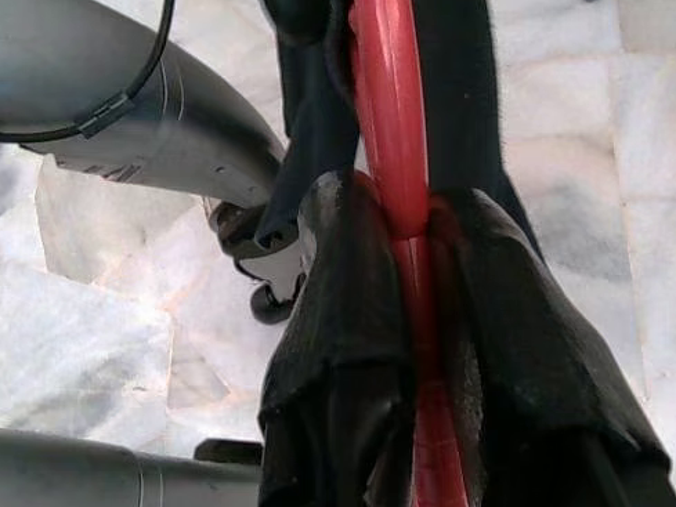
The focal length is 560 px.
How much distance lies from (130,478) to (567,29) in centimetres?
91.7

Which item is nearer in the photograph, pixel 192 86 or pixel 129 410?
pixel 192 86

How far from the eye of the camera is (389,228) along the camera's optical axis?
0.083 m

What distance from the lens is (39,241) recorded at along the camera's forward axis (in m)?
1.058

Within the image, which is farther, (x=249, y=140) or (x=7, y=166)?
(x=7, y=166)

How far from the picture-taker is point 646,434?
0.077 m

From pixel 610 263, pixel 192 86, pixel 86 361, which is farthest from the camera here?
pixel 86 361

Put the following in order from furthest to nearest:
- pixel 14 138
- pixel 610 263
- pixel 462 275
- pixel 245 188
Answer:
pixel 610 263
pixel 245 188
pixel 14 138
pixel 462 275

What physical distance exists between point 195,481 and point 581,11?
0.933m

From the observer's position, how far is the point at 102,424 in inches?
35.13

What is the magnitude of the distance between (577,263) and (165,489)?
2.148 ft

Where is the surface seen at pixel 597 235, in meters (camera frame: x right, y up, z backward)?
(0.372, 0.026, -0.781)

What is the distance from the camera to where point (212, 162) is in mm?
406

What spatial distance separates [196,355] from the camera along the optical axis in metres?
0.907

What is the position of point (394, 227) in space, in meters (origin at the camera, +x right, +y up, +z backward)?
(0.008, 0.004, -0.082)

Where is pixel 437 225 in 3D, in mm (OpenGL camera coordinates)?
(14, 4, -79)

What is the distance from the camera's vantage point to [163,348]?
917 millimetres

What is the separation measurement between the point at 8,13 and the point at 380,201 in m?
0.276

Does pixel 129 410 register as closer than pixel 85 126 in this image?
No

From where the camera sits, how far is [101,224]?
3.405ft

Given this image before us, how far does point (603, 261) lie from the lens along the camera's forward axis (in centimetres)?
76.9

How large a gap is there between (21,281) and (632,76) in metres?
1.094

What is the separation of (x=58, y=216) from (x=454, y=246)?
1.133m
